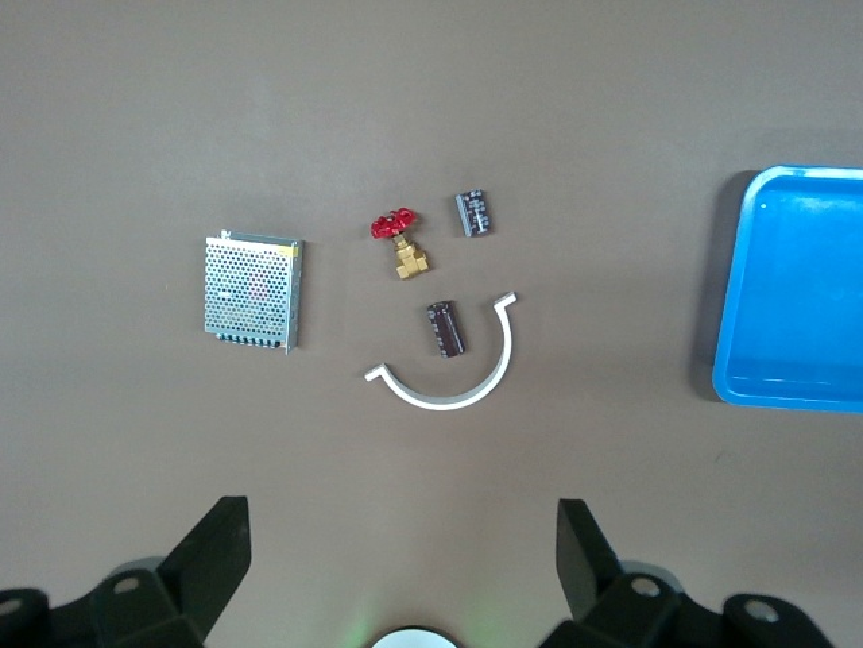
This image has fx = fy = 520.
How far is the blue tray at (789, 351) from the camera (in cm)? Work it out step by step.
True size: about 26.5 cm
Opposite edges: (788, 166), (788, 408)
Apparent size = 408 - 166 = 242 px
Distance from the camera = focal length * true size / apparent size = 520 * 26.5 / 242 = 56.9 cm
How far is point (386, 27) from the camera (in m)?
0.556
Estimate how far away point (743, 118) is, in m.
0.557
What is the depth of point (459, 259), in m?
0.605
